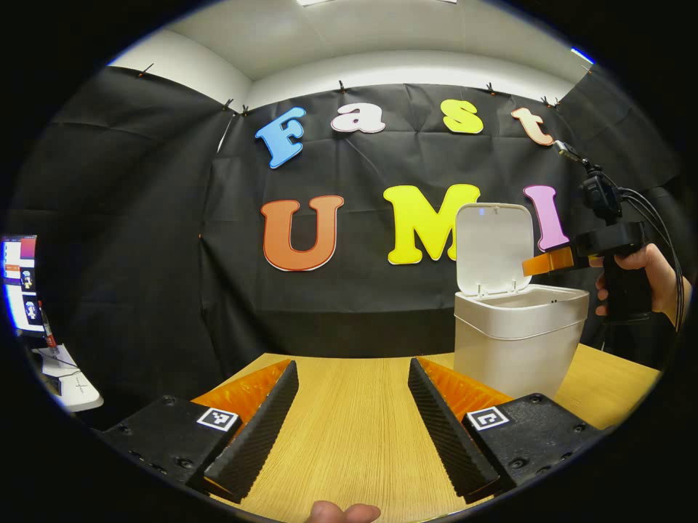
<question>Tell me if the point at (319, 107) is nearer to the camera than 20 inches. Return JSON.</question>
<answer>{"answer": false}</answer>
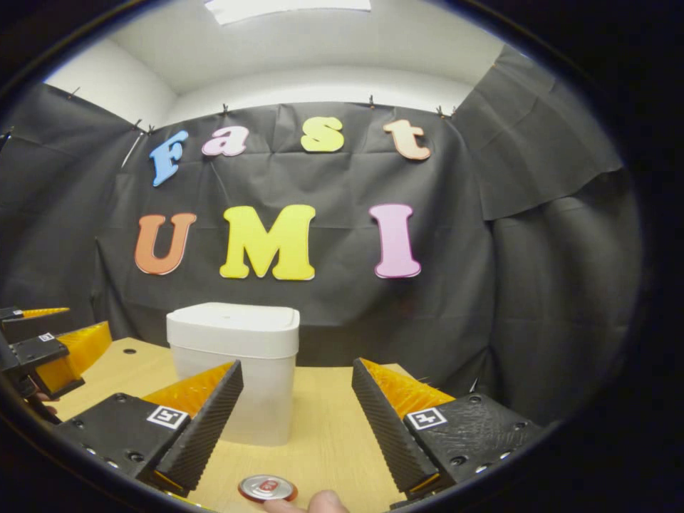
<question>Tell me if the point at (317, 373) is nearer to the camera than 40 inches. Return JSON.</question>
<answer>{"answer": true}</answer>
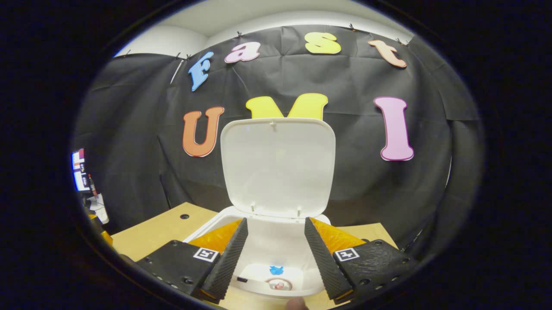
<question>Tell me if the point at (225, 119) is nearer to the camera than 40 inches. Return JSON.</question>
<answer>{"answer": true}</answer>
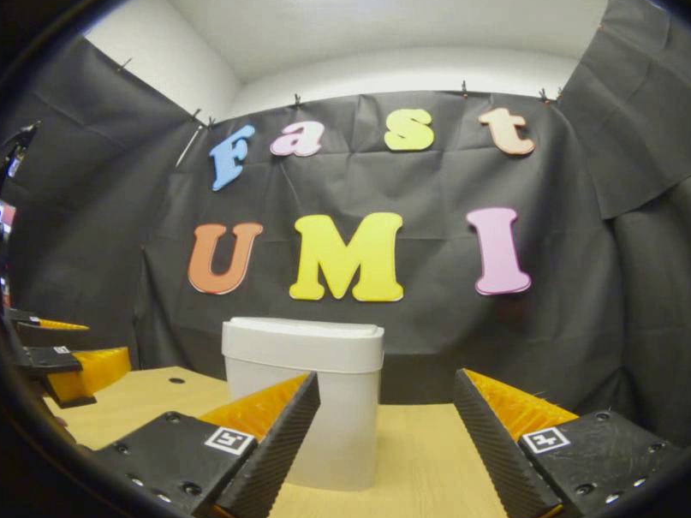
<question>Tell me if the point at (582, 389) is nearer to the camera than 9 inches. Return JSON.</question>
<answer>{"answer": false}</answer>
